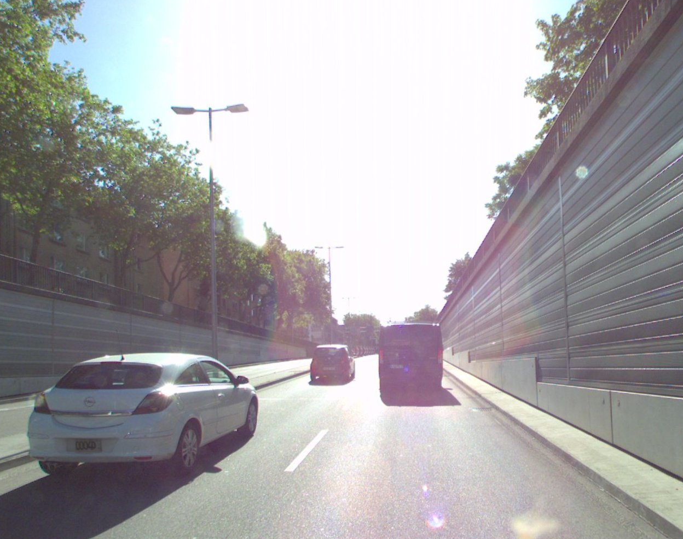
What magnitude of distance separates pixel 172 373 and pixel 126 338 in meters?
23.4

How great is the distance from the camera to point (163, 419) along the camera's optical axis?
5756 mm

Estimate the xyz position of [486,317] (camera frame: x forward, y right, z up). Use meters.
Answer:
(17.27, 4.93, -1.61)

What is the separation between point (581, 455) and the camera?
6006mm

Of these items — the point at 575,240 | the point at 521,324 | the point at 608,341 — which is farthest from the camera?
the point at 521,324

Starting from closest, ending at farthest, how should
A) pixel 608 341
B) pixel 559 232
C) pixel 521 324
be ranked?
pixel 608 341 → pixel 559 232 → pixel 521 324

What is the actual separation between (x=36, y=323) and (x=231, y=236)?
29.7 m

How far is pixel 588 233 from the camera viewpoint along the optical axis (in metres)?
7.53

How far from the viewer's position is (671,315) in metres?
5.01

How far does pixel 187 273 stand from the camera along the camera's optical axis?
59982mm

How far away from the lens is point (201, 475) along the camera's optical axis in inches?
246

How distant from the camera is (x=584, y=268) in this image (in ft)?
25.0

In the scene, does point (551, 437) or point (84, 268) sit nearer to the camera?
point (551, 437)

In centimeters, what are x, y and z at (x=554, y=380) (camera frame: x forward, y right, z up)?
(914, 391, -200)

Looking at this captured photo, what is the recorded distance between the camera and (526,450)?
703 cm

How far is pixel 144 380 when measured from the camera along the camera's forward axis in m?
5.87

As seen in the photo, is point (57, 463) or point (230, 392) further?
point (230, 392)

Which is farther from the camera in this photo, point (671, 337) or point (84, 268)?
point (84, 268)

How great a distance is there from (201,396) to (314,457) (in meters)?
1.69

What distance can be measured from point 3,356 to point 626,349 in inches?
813

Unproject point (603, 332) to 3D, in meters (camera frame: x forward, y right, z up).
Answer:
(6.78, 3.57, -0.84)

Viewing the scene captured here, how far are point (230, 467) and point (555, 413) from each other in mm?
5766

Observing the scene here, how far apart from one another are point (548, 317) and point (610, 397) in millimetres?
3212
